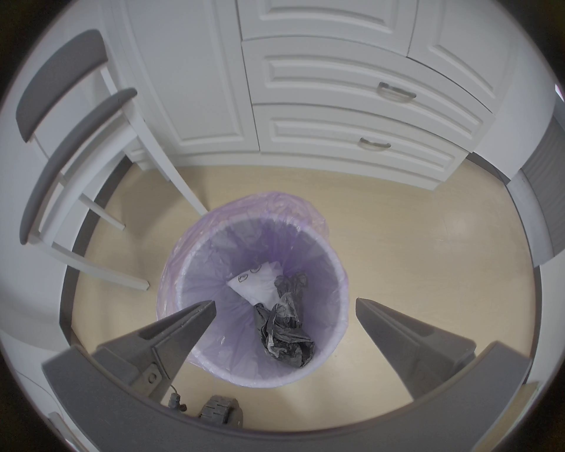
The actual distance between the spot at (236, 240) and the spot at (408, 180) is close to seven hundred millimetres.
From the viewpoint of this photo, the spot at (408, 180) is five hundred sixteen millimetres away.
The camera's distance to the spot at (376, 254) is greater than its distance to the spot at (315, 310) by two hundred fifteen millimetres.
